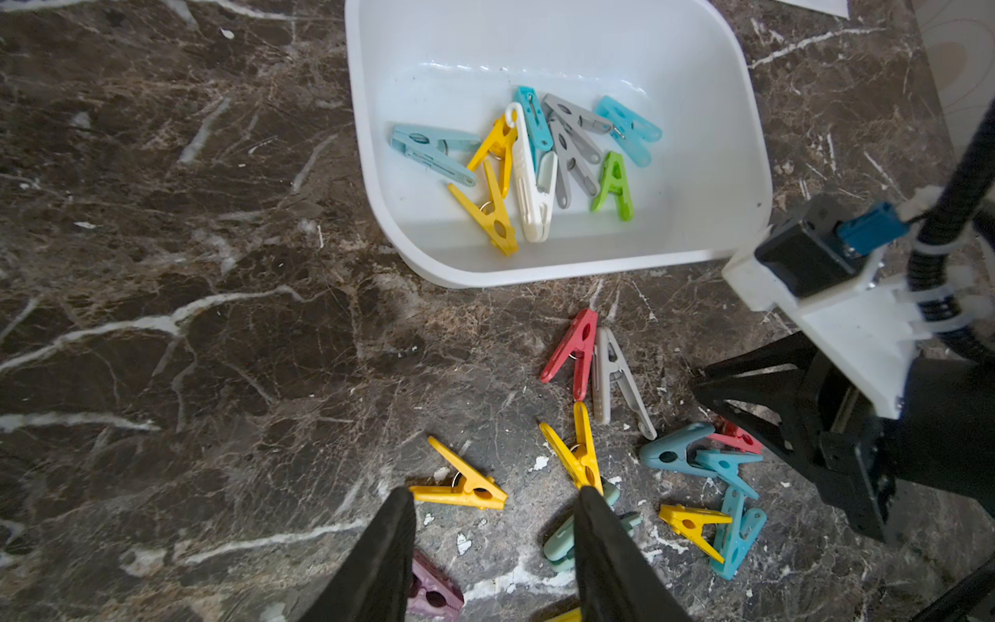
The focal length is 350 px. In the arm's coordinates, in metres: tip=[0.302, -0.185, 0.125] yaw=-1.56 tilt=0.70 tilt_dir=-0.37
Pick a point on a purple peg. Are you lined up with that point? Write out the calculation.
Purple peg: pixel (433, 590)
Going straight down, the gripper lands at: (436, 441)
Gap right in the image ~ 0.000 m
Gap up in the image ~ -0.070 m
Image right, in the arm's axes = (cos(yaw), sin(yaw)) = (cos(-1.56), sin(-1.56)) = (0.011, -1.000)
Image up, in the arm's axes = (-sin(yaw), cos(yaw)) = (1.000, 0.011)
Move = gap right * image right + gap up * image up = 0.000 * (0.011, -1.000) + (-0.070) * (1.000, 0.011) = (-0.070, -0.001) m
New position = tip + move = (0.302, -0.185) + (-0.070, -0.001) = (0.232, -0.186) m
Distance to move = sqrt((-0.070)**2 + (-0.001)**2) = 0.070 m
Lined up (within 0.02 m)? 0.070 >= 0.02, so no
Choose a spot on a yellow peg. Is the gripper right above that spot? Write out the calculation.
Yellow peg: pixel (463, 482)
Going straight down, the gripper lands at: (436, 441)
Gap right in the image ~ 0.016 m
Gap up in the image ~ -0.021 m
Image right, in the arm's axes = (cos(yaw), sin(yaw)) = (cos(-1.56), sin(-1.56)) = (0.011, -1.000)
Image up, in the arm's axes = (-sin(yaw), cos(yaw)) = (1.000, 0.011)
Move = gap right * image right + gap up * image up = 0.016 * (0.011, -1.000) + (-0.021) * (1.000, 0.011) = (-0.021, -0.016) m
New position = tip + move = (0.302, -0.185) + (-0.021, -0.016) = (0.281, -0.201) m
Distance to move = sqrt((-0.021)**2 + (-0.016)**2) = 0.026 m
Lined up (within 0.02 m)? 0.026 >= 0.02, so no
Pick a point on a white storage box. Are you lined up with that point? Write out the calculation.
White storage box: pixel (358, 108)
Going straight down, the gripper lands at: (436, 441)
Gap right in the image ~ -0.046 m
Gap up in the image ~ 0.138 m
Image right, in the arm's axes = (cos(yaw), sin(yaw)) = (cos(-1.56), sin(-1.56)) = (0.011, -1.000)
Image up, in the arm's axes = (-sin(yaw), cos(yaw)) = (1.000, 0.011)
Move = gap right * image right + gap up * image up = -0.046 * (0.011, -1.000) + 0.138 * (1.000, 0.011) = (0.137, 0.048) m
New position = tip + move = (0.302, -0.185) + (0.137, 0.048) = (0.439, -0.137) m
Distance to move = sqrt(0.137**2 + 0.048**2) = 0.145 m
Lined up (within 0.02 m)? 0.145 >= 0.02, so no
